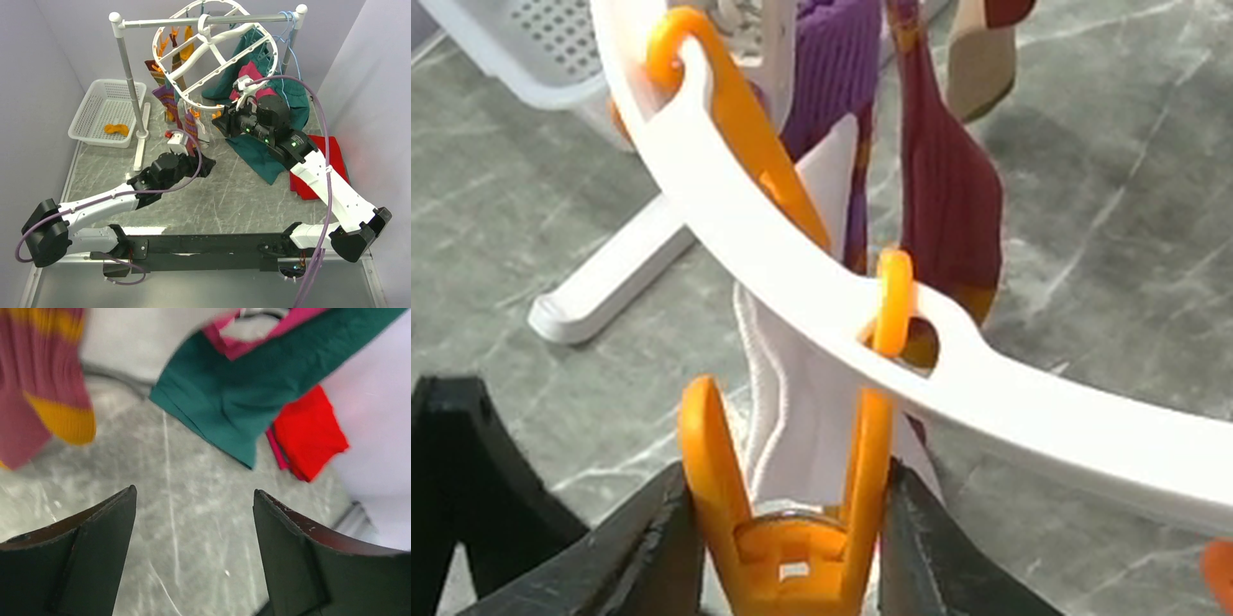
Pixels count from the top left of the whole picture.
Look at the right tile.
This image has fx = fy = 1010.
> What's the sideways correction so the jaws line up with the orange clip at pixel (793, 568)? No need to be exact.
Probably 1 mm right.
